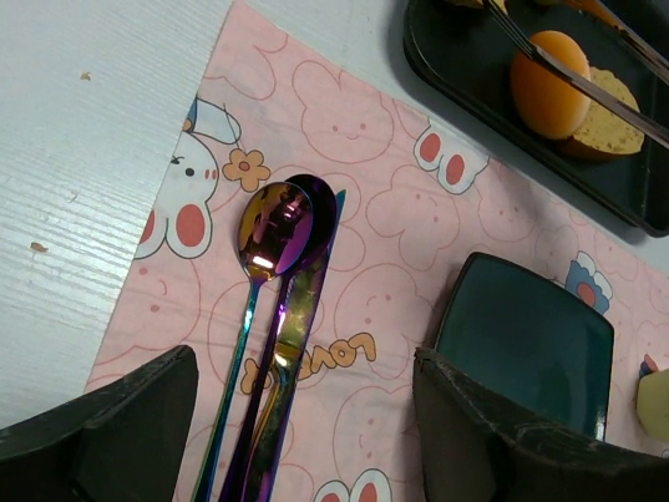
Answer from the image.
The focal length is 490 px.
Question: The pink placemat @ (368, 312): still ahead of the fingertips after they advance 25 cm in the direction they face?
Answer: no

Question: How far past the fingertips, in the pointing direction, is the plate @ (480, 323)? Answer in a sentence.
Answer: The remaining forward travel before the fingers are even with the plate @ (480, 323) is 11.7 cm.

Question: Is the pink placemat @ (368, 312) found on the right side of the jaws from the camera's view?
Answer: yes

